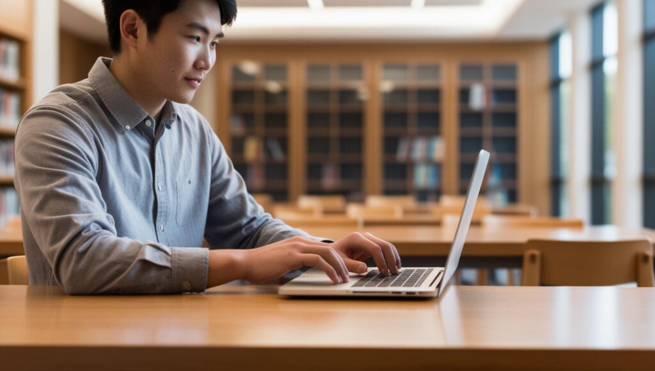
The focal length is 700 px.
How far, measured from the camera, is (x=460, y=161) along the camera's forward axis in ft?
30.2

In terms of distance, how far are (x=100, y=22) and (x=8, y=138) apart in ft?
8.47

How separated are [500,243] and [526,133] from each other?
6995mm

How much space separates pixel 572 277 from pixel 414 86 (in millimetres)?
7124

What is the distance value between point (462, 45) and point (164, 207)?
8098mm

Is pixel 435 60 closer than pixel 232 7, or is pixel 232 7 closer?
pixel 232 7

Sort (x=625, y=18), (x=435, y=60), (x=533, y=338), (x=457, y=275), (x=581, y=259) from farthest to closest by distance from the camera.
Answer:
(x=435, y=60)
(x=625, y=18)
(x=457, y=275)
(x=581, y=259)
(x=533, y=338)

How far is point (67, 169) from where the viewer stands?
1.16 metres

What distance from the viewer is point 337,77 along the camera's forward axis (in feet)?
30.4

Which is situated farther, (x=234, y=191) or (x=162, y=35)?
(x=234, y=191)

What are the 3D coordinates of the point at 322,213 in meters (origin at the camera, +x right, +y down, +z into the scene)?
(-0.04, 0.24, 6.13)

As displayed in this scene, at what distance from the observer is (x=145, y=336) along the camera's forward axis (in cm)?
80

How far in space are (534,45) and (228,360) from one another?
29.3 feet

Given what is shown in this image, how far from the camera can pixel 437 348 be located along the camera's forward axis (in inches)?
29.3

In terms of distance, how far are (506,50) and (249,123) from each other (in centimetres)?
346

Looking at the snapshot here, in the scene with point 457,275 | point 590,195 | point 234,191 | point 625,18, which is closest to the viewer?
point 234,191

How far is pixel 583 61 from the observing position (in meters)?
7.67

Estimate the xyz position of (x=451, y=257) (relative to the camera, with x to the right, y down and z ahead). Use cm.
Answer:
(20, 11, 110)

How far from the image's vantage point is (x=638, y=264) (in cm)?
226

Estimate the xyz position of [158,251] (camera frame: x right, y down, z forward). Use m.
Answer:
(-0.27, 0.10, 1.11)

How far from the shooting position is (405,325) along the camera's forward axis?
861 mm

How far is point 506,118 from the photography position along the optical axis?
9.12m

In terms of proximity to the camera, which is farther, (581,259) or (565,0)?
(565,0)
